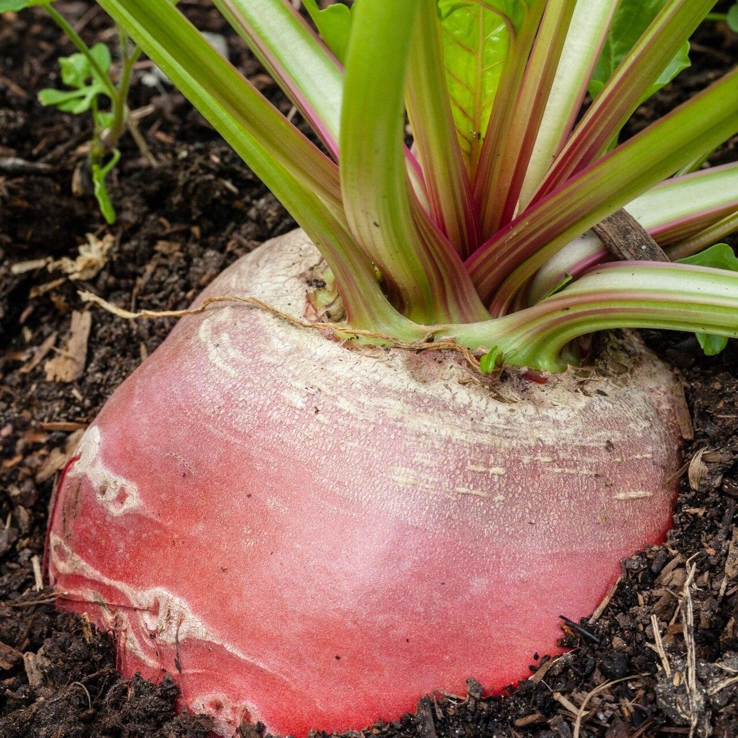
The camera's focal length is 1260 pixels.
**Question:** Please identify which of the crinkled leaf at (78,82) and the wood chip at (628,238) is nearest the camera.
**Answer:** wood chip

**Question:** please estimate depth for the green leaf at (103,187)
(in cm) Roughly is fine. Digits only.
**Answer:** 31

**Question:** the spot at pixel (267,383) further than 50 centimeters from cam
**Answer:** no

**Question:** Work out how far the spot at pixel (511,262) is from the camera's viewpoint. (in cm) Roughly is fine. Digits only.
**Answer:** 24

**Question:** Estimate the real-world distance between the green leaf at (103,187) and the wood chip at (628,238). (in cm) Roughly is fine. Digits only.
**Answer:** 13

**Question:** From where the camera sits, does the spot at pixel (186,459) lie nearer than the spot at pixel (34,269)?
**Answer:** yes

**Question:** The crinkled leaf at (78,82) and the spot at pixel (511,262): distance? (in cm) Roughly is fine. Digits only.
**Answer:** 14

**Question:** Using depth, how far is the spot at pixel (186,459) from the spot at pixel (34,269)? (in cm) Roughly is fine. Digits only.
**Answer:** 10

